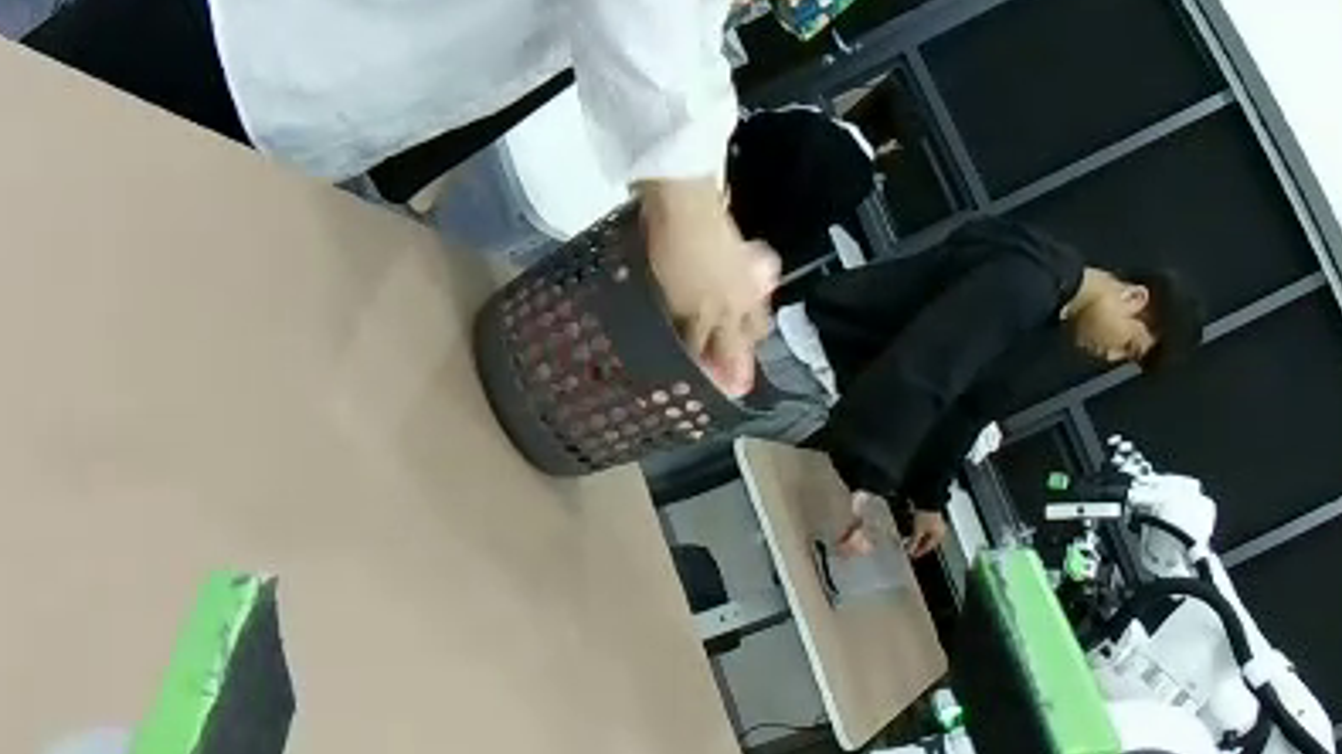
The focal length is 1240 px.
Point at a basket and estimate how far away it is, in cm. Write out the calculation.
Position in the image: (603, 371)
Endpoints: (536, 261), (649, 459)
Size in the image = √((649 − 536)² + (459 − 261)²) = 228 px
Real size ≈ 20.5 cm
Distance = focal length × real size ÷ size in the image = 1240 × 20.5 ÷ 228 = 111.5 cm
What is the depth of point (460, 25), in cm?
93.4
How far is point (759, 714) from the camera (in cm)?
256.5
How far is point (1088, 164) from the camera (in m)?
3.845
